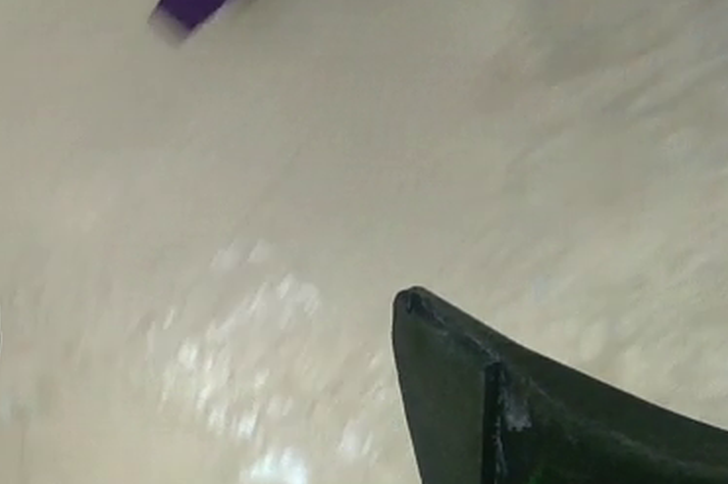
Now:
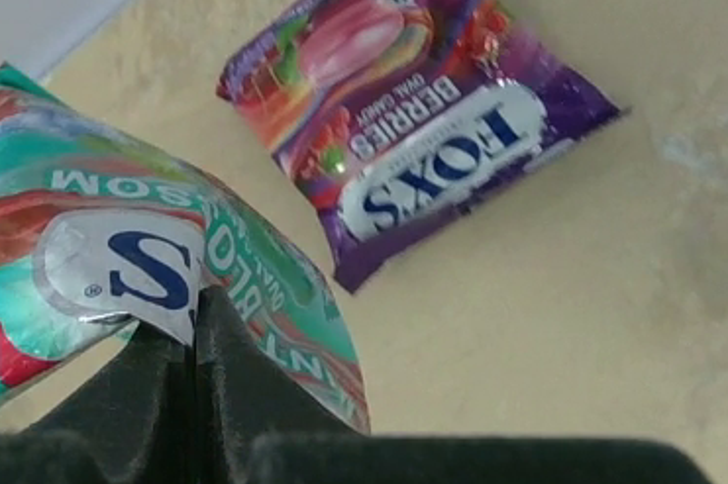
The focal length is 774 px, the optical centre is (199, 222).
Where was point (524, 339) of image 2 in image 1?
[362, 96]
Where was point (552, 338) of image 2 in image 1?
[389, 95]
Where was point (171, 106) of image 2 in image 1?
out of view
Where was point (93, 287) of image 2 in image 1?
out of view
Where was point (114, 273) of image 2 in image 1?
moved
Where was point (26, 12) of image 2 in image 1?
out of view
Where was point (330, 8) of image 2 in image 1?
out of view
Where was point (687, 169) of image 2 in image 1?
out of view
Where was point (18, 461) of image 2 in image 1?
on the gripper
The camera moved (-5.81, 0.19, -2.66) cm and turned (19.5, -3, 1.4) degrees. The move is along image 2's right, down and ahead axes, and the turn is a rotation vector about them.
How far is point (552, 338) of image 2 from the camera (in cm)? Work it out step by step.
Match in image 1: (389, 95)
Lens distortion: small
Corrected for the turn = (389, 95) rotated by (-19.5, 3, -1.4) degrees = (433, 356)
Disparity in x = 433 - 552 = -119 px
Pixels from centre = 433 - 199 = 234 px
Depth = (focal length * move right - pixels from centre * move ahead) / disparity = (774 * (-5.81) - 234 * (-2.66)) / (-119) = (-4496.94 - (-622.44)) / (-119) = -3874.5 / (-119) = 32.6 cm
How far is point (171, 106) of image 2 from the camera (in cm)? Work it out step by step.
Match in image 1: out of view, so can't triangulate
Estimated depth: about 44.7 cm
